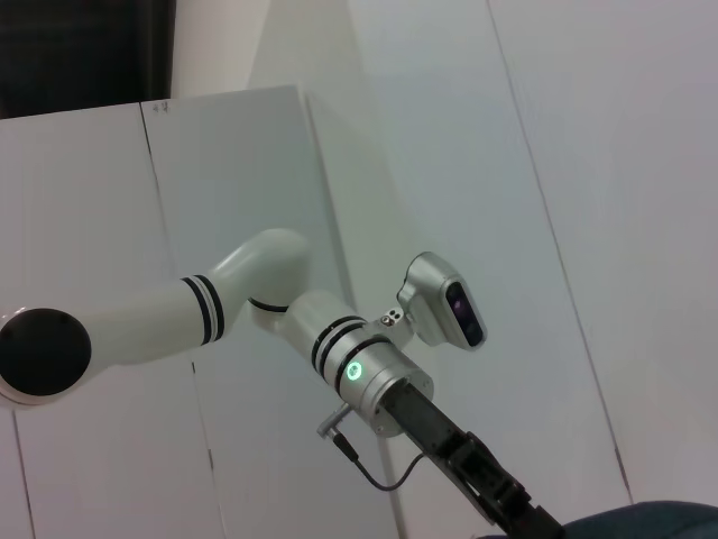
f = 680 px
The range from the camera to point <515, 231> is 83.2 centimetres.
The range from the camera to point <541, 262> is 79.0 centimetres.
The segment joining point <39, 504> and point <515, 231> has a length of 104.2 centimetres.
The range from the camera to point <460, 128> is 91.9 centimetres.
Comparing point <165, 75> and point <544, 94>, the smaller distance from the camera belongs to point <544, 94>.
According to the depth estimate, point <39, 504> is 129.2 centimetres from the camera.
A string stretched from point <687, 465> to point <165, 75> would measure 341.3 centimetres.
